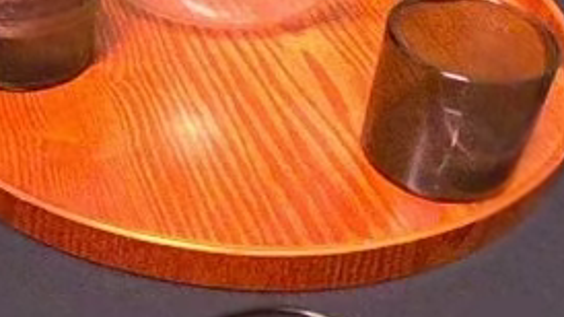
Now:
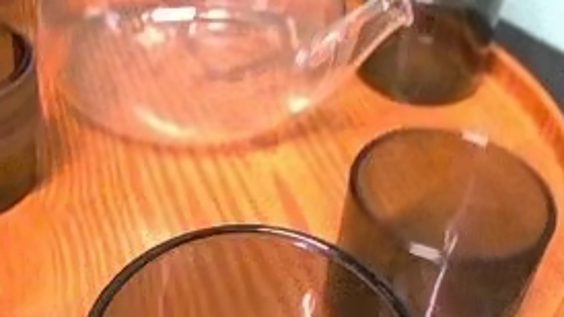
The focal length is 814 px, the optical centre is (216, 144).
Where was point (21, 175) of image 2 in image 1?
[82, 51]
